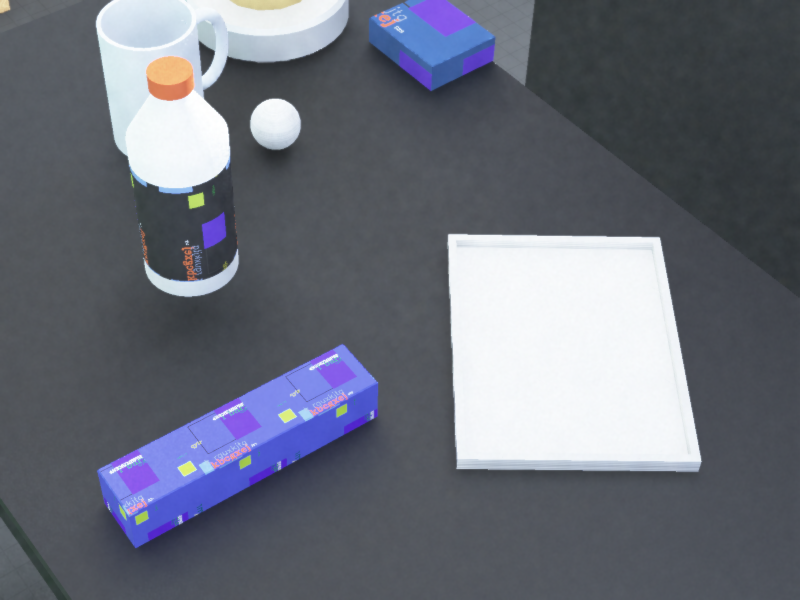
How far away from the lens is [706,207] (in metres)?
1.612

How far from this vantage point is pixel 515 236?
3.461 feet

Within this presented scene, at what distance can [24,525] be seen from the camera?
0.883 m

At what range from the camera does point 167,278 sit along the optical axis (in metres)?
1.009

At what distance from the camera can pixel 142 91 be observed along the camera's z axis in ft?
3.489

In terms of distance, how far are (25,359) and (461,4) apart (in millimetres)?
2006

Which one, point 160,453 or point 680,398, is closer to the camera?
point 160,453

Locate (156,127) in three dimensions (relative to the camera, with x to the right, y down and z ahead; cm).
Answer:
(-15.9, -11.3, 92.4)

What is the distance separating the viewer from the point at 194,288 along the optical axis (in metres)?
1.014

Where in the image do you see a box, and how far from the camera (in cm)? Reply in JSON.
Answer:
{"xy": [431, 40], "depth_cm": 119.1}

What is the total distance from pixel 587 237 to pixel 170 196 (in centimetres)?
31.4

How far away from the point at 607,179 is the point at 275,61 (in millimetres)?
303

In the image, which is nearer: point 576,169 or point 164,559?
point 164,559

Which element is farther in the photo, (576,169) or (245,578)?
(576,169)

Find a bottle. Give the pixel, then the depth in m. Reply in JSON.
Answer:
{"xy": [182, 184], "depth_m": 0.940}

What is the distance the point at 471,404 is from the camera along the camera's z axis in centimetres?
95.5

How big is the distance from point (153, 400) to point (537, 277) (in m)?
0.292

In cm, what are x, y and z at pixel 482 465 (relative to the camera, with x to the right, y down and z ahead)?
(5.4, 10.8, 91.9)

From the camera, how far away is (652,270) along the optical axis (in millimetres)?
1045
